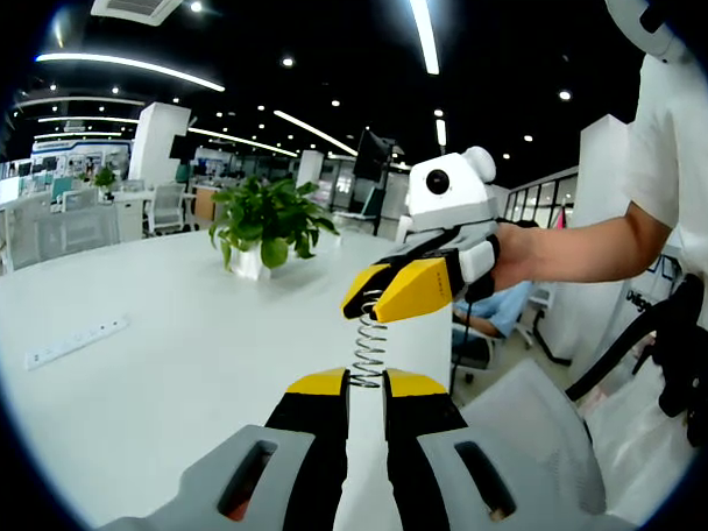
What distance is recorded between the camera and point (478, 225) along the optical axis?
17.8 cm

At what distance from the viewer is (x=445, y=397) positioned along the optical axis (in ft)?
0.25

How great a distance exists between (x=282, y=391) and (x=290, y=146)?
21.527 feet

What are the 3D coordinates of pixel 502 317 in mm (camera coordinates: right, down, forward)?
(646, 228, 921)

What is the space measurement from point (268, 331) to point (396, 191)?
5744 mm

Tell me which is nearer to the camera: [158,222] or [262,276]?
[262,276]

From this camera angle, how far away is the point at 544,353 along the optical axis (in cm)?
194.3

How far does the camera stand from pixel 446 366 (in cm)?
45.4

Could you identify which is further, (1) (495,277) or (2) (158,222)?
(2) (158,222)

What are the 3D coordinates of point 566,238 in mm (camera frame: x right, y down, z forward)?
(246, -32, 206)

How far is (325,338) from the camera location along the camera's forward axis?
0.48 m

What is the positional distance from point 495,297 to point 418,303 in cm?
109.1

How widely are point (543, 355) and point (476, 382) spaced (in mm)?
1212

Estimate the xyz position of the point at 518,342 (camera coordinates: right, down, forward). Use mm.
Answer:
(1771, 843, 2138)

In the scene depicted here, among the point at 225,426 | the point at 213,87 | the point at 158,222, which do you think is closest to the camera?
the point at 225,426

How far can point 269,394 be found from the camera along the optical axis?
311 millimetres

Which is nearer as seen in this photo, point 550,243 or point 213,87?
point 550,243

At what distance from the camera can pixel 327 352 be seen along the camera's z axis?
442mm

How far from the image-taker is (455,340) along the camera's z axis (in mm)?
1064

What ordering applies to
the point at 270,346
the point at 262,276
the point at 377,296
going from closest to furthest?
the point at 377,296 < the point at 270,346 < the point at 262,276

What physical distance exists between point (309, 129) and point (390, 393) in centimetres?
620.5

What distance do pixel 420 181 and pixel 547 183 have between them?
5.41 m

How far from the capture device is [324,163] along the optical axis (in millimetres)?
5778
